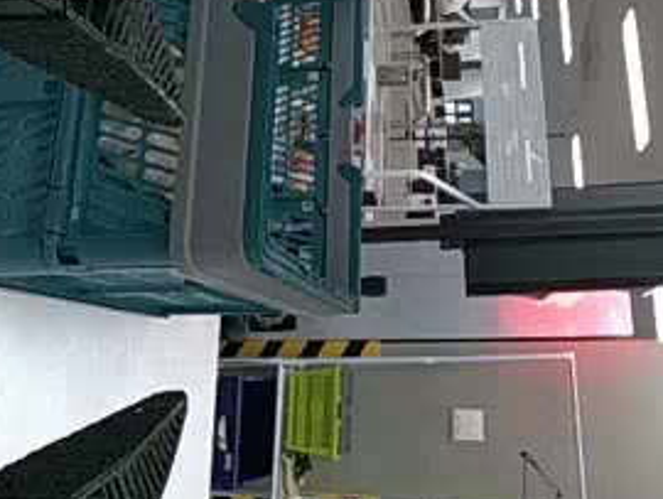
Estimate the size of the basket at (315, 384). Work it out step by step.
True size ≈ 30.4 cm
Opposite edges: (315, 369), (315, 453)
Size in pixels = 453 - 369 = 84 px
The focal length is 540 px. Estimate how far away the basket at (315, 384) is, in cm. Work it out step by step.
Distance = focal length × true size / size in pixels = 540 × 30.4 / 84 = 195.4 cm
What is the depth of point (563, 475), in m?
2.11
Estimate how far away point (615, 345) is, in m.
2.21
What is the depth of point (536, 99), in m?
1.74
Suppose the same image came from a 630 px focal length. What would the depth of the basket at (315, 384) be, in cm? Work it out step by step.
Distance = focal length × true size / size in pixels = 630 × 30.4 / 84 = 228.0 cm
